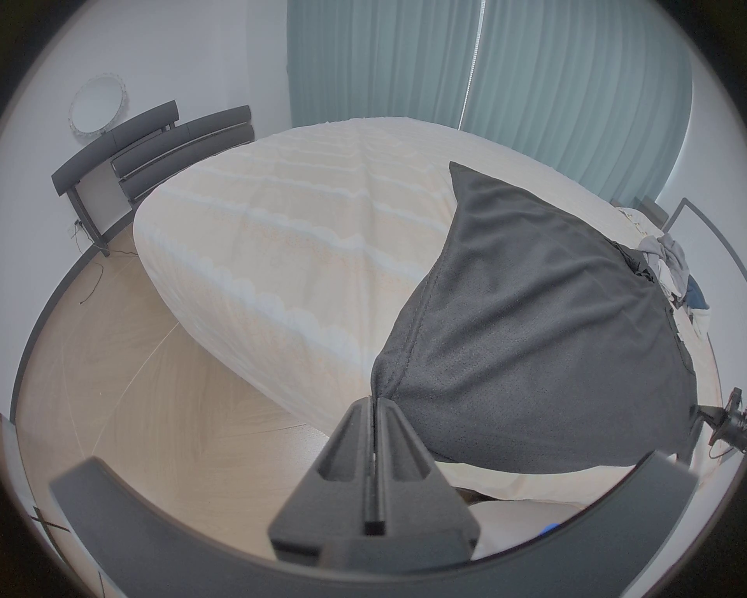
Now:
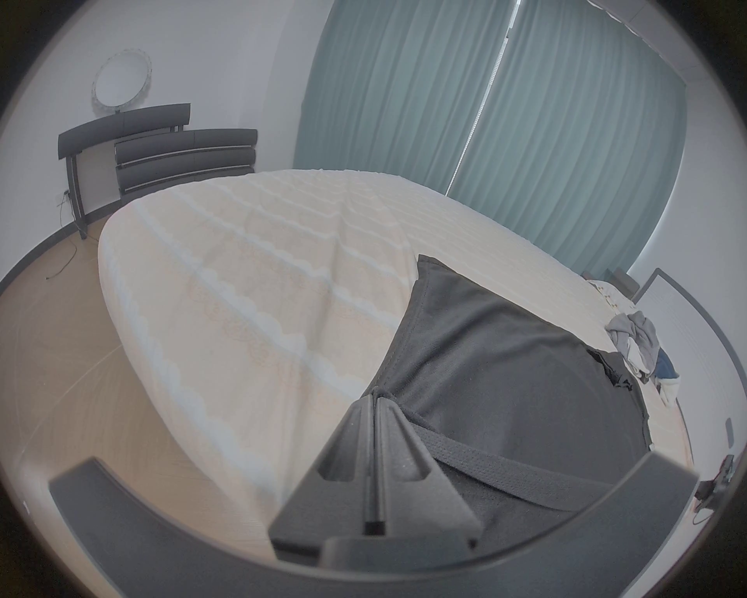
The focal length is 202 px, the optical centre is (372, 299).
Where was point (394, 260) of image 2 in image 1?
[422, 181]
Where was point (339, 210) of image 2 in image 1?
[358, 149]
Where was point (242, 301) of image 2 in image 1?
[296, 223]
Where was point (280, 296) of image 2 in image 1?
[329, 213]
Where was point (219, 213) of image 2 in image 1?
[247, 172]
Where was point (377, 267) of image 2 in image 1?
[408, 186]
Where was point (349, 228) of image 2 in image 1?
[373, 161]
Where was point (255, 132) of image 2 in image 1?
[247, 108]
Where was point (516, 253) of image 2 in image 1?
[540, 176]
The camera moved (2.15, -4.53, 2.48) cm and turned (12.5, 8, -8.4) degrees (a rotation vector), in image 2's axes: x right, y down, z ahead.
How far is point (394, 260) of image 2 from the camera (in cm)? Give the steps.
Match in image 1: (422, 181)
Lens distortion: too large to triangulate
Estimated depth: about 27.0 cm
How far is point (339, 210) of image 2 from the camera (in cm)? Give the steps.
Match in image 1: (358, 149)
Lens distortion: too large to triangulate
Estimated depth: about 35.5 cm
